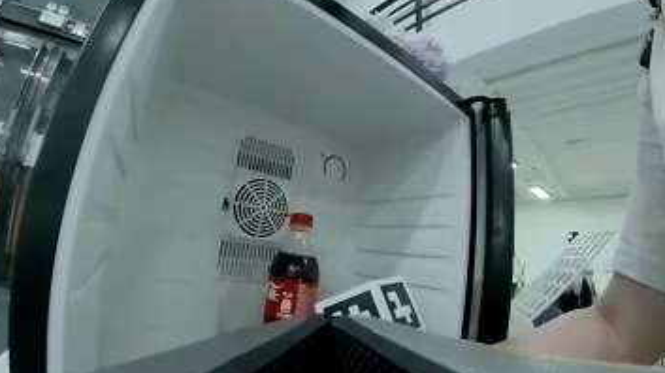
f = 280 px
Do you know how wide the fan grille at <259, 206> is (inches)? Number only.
3.1
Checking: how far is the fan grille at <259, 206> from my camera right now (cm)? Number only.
38.9
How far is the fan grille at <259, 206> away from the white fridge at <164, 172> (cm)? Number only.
13.2
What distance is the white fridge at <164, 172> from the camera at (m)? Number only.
0.323
